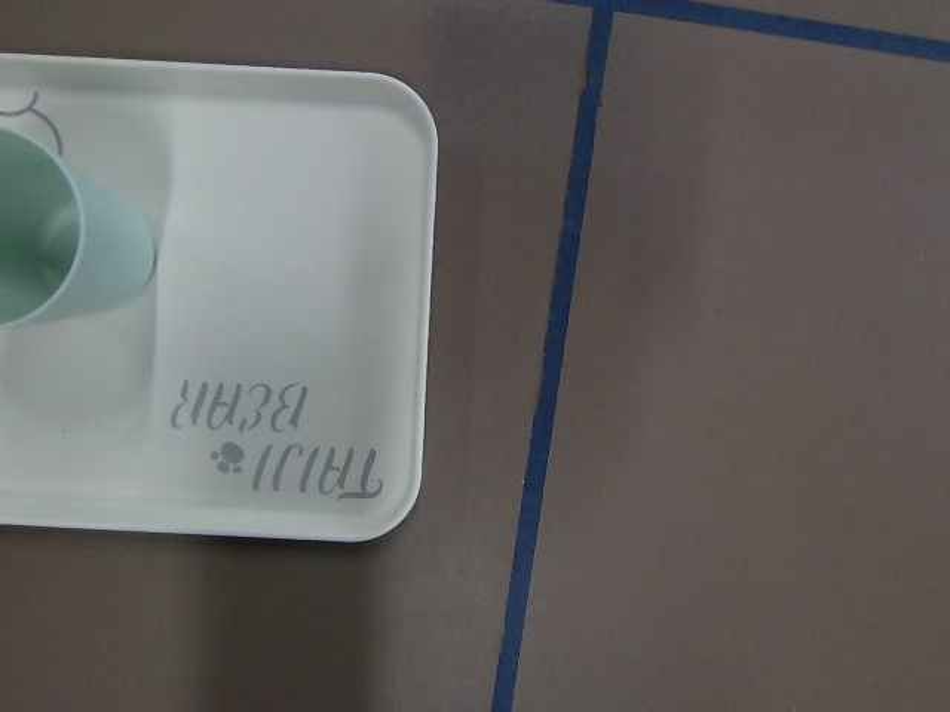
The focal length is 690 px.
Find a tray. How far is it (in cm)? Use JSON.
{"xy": [299, 223], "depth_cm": 33.8}
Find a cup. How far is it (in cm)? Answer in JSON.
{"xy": [60, 245], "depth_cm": 33.4}
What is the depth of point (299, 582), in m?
0.34
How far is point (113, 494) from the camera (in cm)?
33.9
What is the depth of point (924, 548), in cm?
35.2
